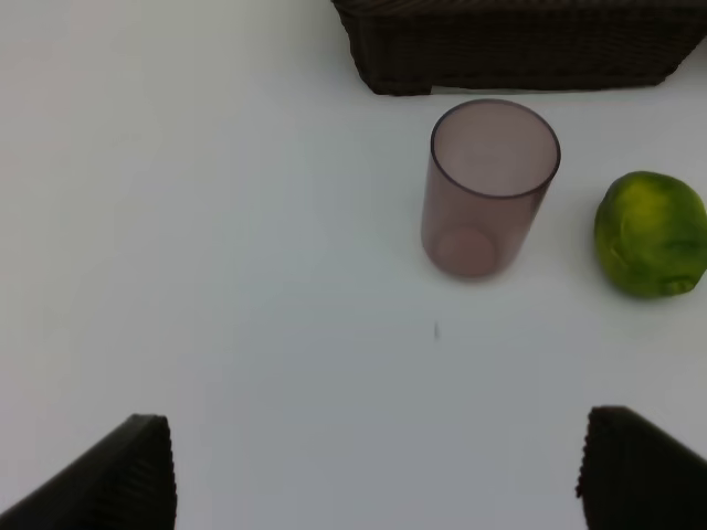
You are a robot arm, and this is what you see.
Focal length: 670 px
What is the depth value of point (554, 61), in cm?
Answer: 47.7 centimetres
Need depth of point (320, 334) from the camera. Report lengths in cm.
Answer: 40.4 centimetres
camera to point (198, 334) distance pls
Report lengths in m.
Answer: 0.402 metres
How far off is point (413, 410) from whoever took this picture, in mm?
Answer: 381 millimetres
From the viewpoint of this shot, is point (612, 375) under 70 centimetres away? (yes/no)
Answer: Yes
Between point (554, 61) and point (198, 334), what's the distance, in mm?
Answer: 308 millimetres
